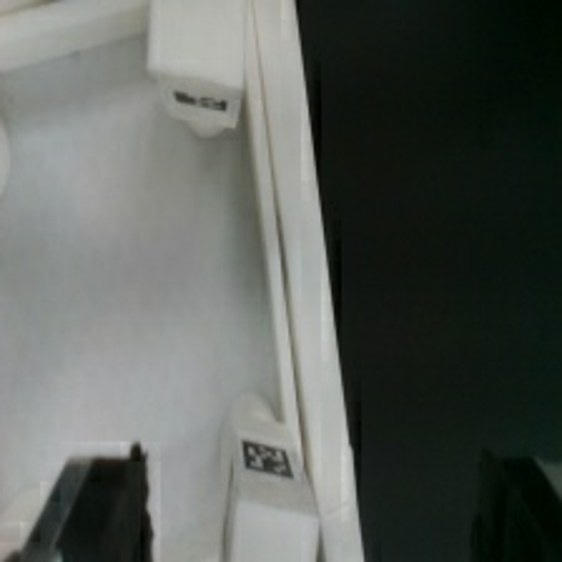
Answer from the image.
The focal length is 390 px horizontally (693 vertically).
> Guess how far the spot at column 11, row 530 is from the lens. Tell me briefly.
Somewhere near 7.4 inches.
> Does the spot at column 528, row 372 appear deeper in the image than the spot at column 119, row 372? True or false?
True.
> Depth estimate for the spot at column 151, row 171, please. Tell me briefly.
8.2 inches, roughly.
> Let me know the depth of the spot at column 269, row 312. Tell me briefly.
8.8 inches.
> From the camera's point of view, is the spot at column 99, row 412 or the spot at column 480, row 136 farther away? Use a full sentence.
The spot at column 480, row 136 is the more distant one.
